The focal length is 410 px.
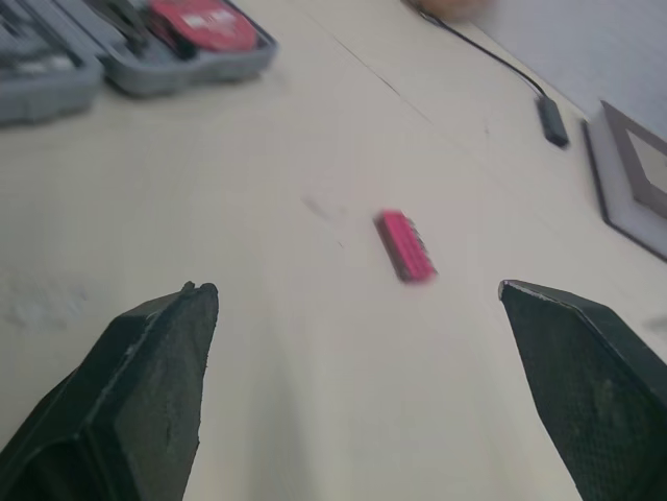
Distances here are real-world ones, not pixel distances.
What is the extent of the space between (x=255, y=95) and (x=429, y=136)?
158 millimetres

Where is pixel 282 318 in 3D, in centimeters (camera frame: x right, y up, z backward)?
(-2.3, -2.9, -18.6)

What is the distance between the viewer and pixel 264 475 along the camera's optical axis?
0.144 m

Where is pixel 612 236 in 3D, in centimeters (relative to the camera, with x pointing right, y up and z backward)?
(27.4, 1.7, -40.9)

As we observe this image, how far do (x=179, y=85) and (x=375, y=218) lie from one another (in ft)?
0.454

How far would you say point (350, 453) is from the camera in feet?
0.533

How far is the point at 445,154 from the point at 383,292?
0.183 metres

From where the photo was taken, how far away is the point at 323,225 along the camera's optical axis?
235 millimetres

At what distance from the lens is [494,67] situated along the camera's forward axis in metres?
0.582

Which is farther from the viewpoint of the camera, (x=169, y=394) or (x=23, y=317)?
(x=23, y=317)

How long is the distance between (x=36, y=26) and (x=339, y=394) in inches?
9.15

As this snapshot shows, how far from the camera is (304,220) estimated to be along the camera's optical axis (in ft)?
0.759

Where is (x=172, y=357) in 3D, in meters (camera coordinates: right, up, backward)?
(-0.028, -0.018, -0.072)

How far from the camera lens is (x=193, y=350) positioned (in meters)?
0.084

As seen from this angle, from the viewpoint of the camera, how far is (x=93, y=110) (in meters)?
0.212

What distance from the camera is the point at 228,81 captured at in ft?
0.919

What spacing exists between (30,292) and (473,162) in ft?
1.103

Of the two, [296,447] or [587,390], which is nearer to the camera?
[587,390]

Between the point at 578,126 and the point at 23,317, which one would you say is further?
the point at 578,126

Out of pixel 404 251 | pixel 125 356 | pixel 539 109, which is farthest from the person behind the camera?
pixel 539 109

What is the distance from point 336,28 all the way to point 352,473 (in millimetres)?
416

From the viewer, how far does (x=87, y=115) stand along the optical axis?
0.684ft

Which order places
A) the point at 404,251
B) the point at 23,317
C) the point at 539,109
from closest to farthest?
the point at 23,317 < the point at 404,251 < the point at 539,109
